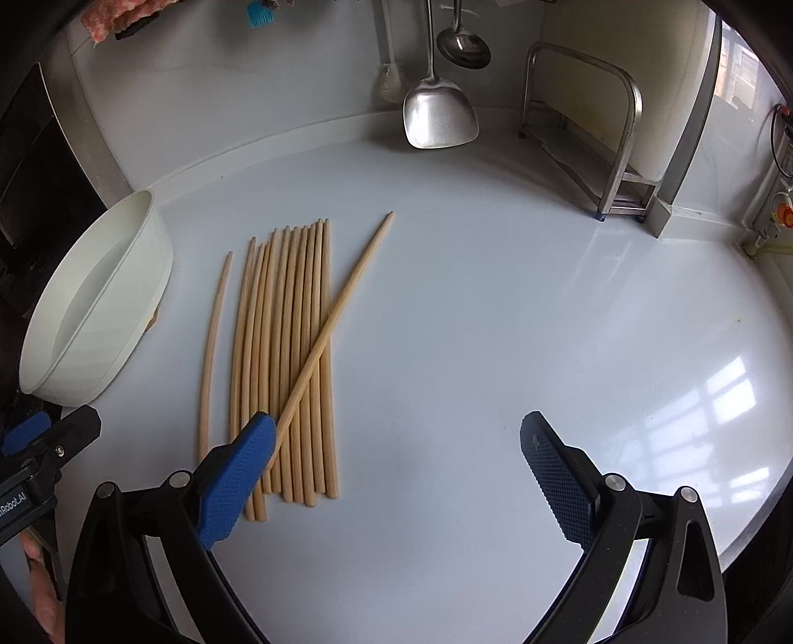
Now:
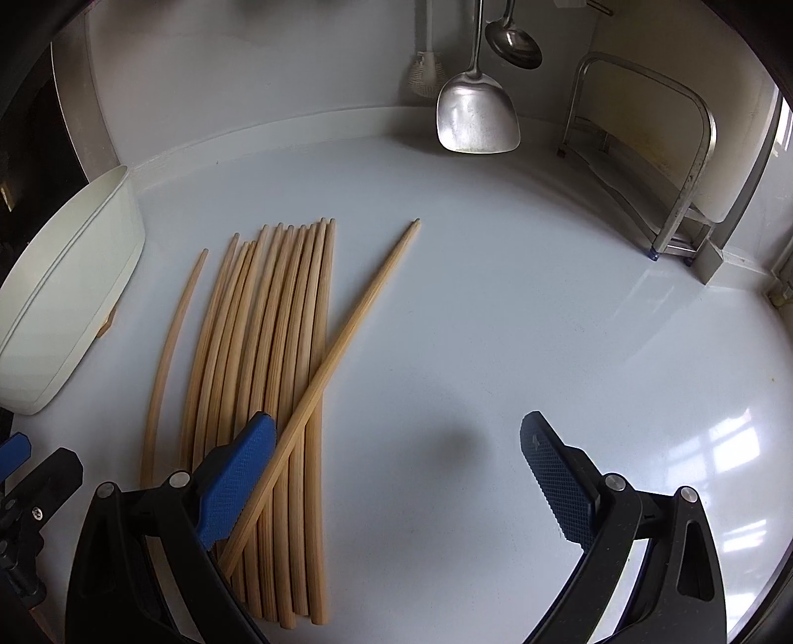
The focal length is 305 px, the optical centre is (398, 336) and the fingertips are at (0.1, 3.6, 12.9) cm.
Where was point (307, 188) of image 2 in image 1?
[304, 195]
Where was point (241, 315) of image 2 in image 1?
[267, 305]
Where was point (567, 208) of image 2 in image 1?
[523, 186]
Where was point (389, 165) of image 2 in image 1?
[368, 167]
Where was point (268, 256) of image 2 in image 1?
[281, 254]
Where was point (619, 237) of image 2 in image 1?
[569, 205]
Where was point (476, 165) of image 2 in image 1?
[442, 157]
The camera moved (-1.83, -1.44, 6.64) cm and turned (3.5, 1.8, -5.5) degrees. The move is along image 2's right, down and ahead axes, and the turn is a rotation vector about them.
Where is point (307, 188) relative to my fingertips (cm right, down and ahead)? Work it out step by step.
Match in image 1: (304, 195)
Lens distortion: too large to triangulate
Depth by eye ≈ 24.6 cm
Right of the camera ≈ -8.3 cm
Down from the camera ≈ -13.5 cm
From the fingertips = (right, down, depth) − fingertips = (-8.3, -13.5, 24.6) − (0.1, 3.6, 12.9) = (-8.4, -17.1, 11.7) cm
Between the fingers? no
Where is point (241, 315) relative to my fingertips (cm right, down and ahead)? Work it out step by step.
Match in image 1: (267, 305)
Lens distortion: too large to triangulate
Depth by eye ≈ 16.1 cm
Right of the camera ≈ -9.2 cm
Down from the camera ≈ -1.2 cm
From the fingertips = (right, down, depth) − fingertips = (-9.2, -1.2, 16.1) − (0.1, 3.6, 12.9) = (-9.3, -4.8, 3.2) cm
Between the fingers? no
